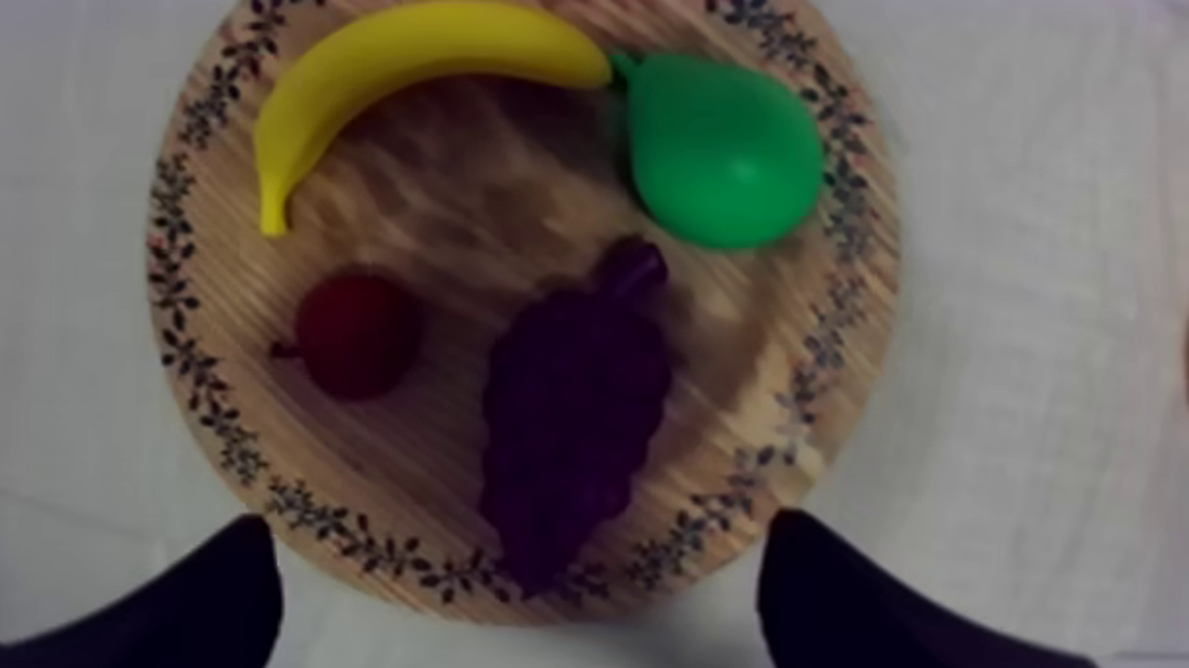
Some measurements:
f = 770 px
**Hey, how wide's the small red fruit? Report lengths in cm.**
4.7 cm

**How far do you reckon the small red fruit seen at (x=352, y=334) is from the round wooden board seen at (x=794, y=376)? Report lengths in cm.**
16.4 cm

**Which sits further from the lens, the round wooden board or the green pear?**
The round wooden board

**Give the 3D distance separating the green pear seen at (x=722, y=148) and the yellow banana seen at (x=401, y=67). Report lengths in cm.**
11.7 cm

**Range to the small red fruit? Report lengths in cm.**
25.8 cm

